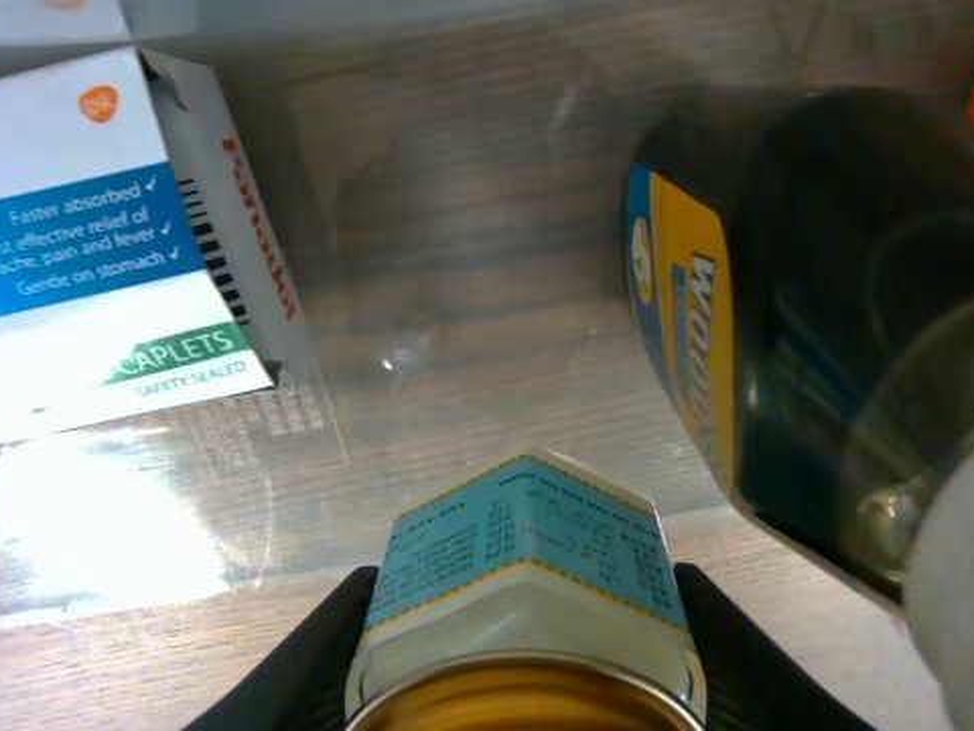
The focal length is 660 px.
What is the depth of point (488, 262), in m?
0.129
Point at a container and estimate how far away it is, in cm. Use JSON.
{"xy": [524, 571], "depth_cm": 7.3}
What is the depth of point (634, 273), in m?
0.116
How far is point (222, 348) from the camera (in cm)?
9.8
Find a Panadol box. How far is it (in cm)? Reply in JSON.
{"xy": [92, 305], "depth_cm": 9.1}
